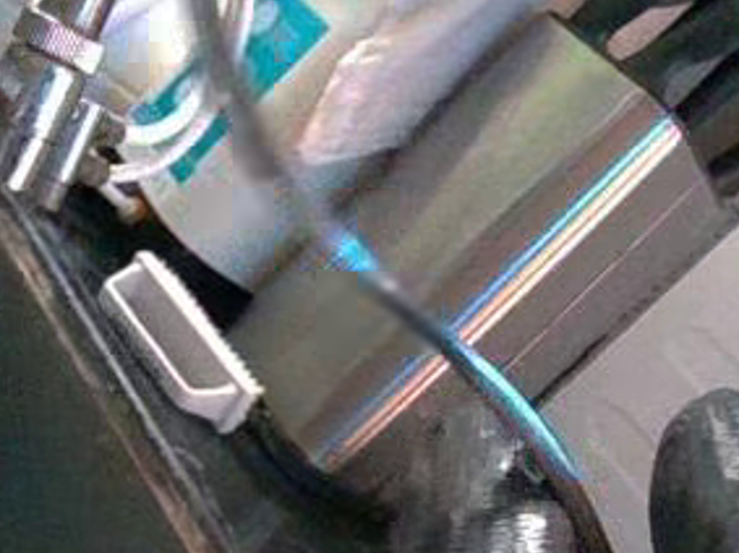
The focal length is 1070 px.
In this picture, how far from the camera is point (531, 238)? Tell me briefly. 46.3 cm from the camera.
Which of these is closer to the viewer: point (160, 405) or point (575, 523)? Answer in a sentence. Point (575, 523) sits closer.
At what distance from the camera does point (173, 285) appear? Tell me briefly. 45.7 cm.
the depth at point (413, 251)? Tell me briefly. 47.2 cm from the camera.
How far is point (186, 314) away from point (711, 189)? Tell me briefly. Just about 25.4 cm.
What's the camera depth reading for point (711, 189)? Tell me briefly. Somewhere near 49.5 cm.
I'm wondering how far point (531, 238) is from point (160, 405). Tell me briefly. Just about 17.5 cm.
